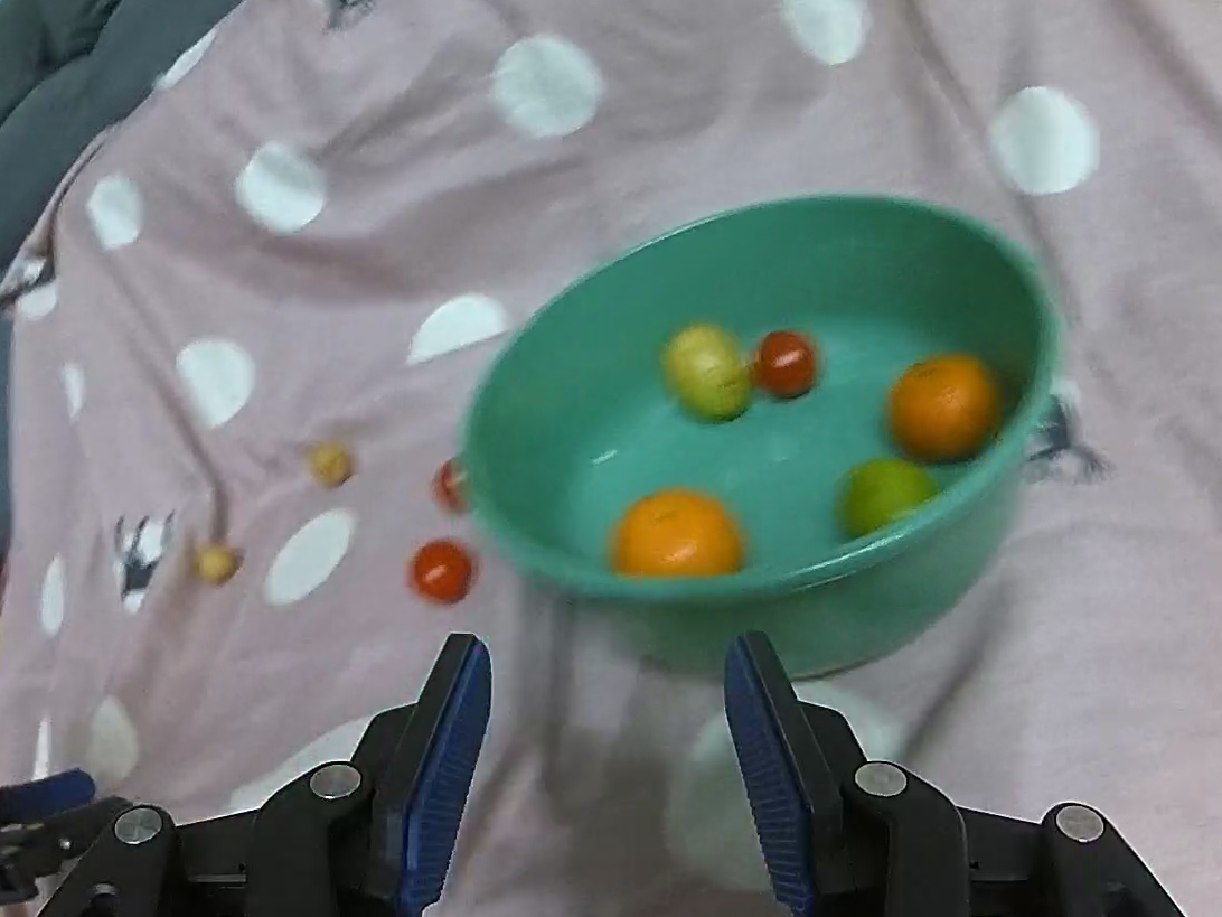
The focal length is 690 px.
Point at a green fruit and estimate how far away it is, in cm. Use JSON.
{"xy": [706, 368], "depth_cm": 29.9}
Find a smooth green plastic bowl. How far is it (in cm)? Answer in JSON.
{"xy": [575, 424], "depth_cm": 29.5}
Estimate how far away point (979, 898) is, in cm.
6.1
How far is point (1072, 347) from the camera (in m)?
0.27
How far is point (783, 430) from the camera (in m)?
0.29
